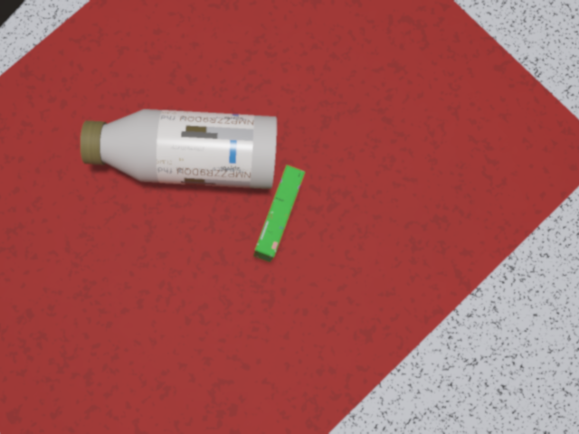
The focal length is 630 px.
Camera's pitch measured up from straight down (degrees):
10
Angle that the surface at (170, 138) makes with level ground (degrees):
2
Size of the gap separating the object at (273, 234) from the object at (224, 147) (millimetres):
4
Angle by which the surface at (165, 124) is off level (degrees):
22
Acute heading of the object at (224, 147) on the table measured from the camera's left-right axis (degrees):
3
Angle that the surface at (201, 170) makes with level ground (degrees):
50
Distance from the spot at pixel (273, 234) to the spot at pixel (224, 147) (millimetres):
65
